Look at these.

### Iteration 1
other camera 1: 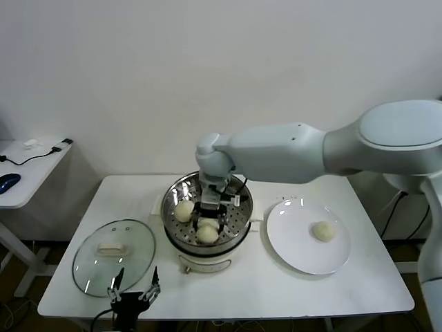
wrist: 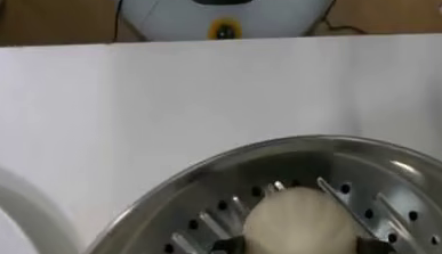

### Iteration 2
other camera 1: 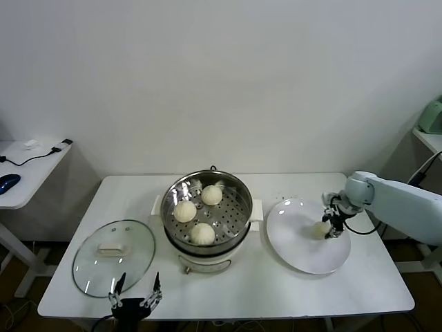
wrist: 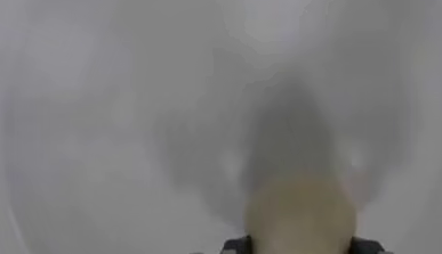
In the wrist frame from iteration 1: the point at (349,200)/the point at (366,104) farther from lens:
the point at (366,104)
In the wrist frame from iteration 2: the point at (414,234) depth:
22.9 cm
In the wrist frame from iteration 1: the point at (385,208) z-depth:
24.8 cm
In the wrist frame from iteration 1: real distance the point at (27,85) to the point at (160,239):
25.8 cm
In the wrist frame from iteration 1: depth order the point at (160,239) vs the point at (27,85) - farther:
the point at (27,85)
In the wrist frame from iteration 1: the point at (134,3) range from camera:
98.6 cm
